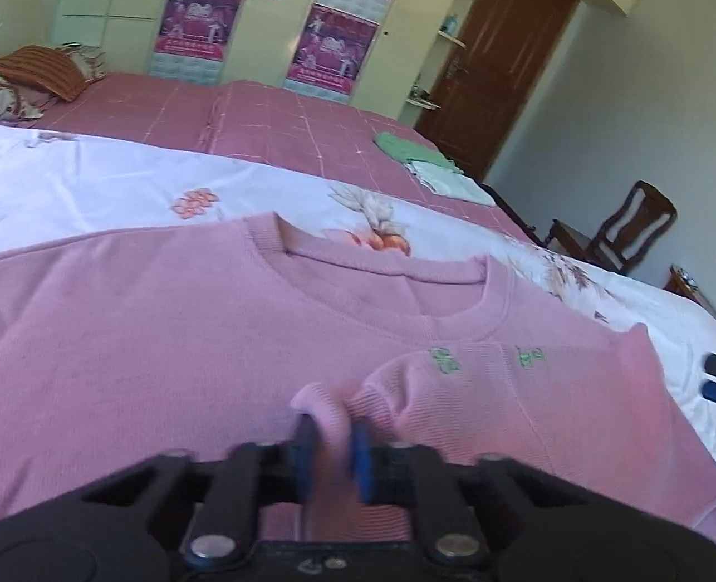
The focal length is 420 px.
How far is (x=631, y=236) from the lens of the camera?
6.778ft

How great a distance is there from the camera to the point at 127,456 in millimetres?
109

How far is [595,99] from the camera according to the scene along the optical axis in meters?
2.335

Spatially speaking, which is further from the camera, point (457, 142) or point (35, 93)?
point (457, 142)

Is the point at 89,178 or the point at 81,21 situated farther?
the point at 81,21

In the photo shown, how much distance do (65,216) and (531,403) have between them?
274 mm

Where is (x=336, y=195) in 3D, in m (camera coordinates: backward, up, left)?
(-0.311, 0.073, 0.016)

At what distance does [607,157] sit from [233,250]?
9.231 ft

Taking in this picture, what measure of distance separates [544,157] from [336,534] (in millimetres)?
3222

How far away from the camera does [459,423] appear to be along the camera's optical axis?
16.7cm

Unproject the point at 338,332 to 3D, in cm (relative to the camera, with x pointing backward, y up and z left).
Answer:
(-19.4, -1.9, 0.9)

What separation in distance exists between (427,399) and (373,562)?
11.5 cm

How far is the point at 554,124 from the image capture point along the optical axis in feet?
8.850

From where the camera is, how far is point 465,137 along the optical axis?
115.79 inches

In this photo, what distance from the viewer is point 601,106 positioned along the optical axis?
7.537ft

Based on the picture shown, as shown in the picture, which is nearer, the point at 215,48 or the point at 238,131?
the point at 238,131

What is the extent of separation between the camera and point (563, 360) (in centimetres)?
24.8

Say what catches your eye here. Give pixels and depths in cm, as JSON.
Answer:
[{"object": "pink sweater", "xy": [136, 353], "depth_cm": 14.0}, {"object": "floral quilt", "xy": [69, 186], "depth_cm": 20.3}]
